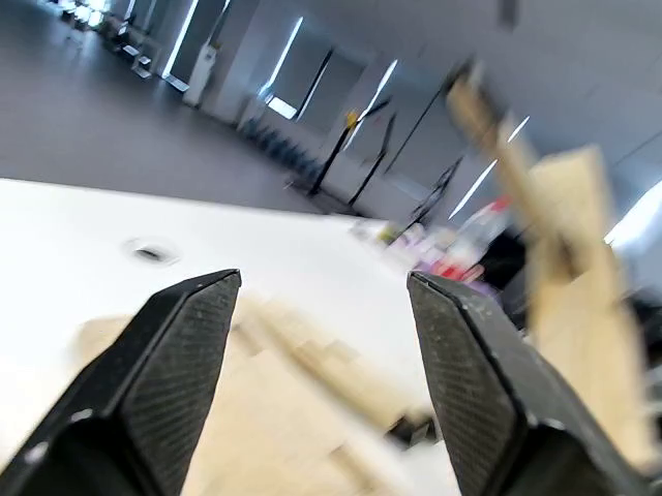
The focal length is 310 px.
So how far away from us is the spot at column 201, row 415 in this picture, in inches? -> around 3.0 inches
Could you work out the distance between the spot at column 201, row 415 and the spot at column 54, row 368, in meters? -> around 0.205 meters
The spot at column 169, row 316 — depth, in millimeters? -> around 64 millimeters
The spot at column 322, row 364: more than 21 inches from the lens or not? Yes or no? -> no
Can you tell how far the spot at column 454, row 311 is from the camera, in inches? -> around 2.7 inches
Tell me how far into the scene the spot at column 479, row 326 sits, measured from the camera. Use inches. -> around 2.5 inches
